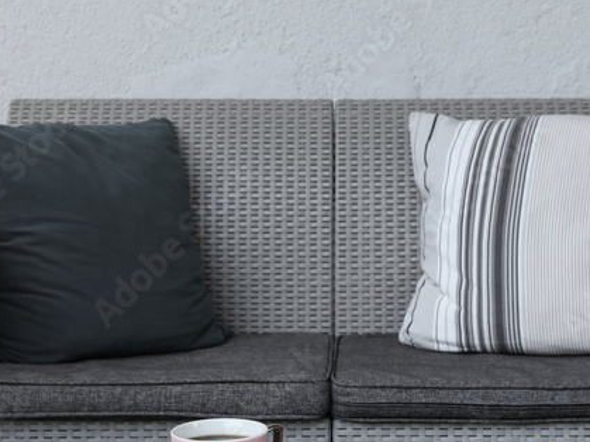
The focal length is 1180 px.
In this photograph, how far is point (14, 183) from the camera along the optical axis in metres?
2.11

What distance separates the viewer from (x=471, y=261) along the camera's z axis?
7.04ft

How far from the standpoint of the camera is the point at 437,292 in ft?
7.17

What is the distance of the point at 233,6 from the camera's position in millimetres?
2586

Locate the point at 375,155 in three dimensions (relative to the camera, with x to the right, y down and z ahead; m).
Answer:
(0.16, -0.13, 2.38)

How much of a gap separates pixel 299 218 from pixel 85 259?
48 cm

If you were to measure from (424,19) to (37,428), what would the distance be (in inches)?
49.0

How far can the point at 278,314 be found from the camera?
7.75 ft

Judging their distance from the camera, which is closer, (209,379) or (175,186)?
(209,379)

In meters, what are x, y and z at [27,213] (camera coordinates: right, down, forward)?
(-0.48, -0.01, 2.10)

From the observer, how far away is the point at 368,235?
2.36m

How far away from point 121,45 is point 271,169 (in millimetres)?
484

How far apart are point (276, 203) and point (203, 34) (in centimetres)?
46

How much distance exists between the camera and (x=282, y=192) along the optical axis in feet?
7.80

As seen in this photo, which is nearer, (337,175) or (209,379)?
(209,379)

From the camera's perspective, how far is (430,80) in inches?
102

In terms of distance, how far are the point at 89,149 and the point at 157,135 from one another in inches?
6.3

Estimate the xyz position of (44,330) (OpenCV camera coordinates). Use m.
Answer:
(-0.43, 0.19, 2.03)

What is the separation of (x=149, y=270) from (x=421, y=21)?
2.84ft

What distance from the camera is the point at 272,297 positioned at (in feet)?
7.75
